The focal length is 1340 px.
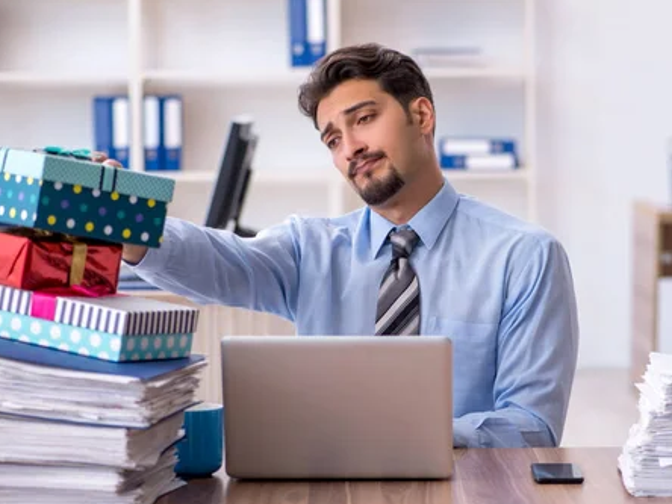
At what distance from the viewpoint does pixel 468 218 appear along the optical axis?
8.00 feet

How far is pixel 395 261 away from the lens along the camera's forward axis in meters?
2.40

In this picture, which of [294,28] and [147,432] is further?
[294,28]

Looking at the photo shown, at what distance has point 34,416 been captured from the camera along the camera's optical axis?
1666 millimetres

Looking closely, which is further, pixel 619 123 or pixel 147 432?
pixel 619 123

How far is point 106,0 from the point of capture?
5.91 m

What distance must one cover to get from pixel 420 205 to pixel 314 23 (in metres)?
3.29

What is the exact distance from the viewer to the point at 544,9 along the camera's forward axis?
5910 mm

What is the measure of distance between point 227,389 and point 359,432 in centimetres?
18

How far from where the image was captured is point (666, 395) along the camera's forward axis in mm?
1724

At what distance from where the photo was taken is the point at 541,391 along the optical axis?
221 centimetres

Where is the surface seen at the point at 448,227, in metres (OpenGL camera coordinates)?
(0.21, 0.04, -2.43)

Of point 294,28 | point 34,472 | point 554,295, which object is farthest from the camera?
point 294,28

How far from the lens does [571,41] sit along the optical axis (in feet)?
19.4

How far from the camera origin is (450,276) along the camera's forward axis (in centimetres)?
235

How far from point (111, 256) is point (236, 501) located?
356mm

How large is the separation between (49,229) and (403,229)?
0.91 meters

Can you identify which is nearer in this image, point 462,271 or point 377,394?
point 377,394

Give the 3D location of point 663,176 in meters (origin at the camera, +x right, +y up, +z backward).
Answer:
(1.47, 0.34, -5.94)

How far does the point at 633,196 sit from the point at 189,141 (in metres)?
2.00

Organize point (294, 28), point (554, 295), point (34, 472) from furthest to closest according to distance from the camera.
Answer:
point (294, 28)
point (554, 295)
point (34, 472)

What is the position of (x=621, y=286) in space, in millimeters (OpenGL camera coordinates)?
(1291, -158, -6012)

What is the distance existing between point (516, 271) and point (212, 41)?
150 inches
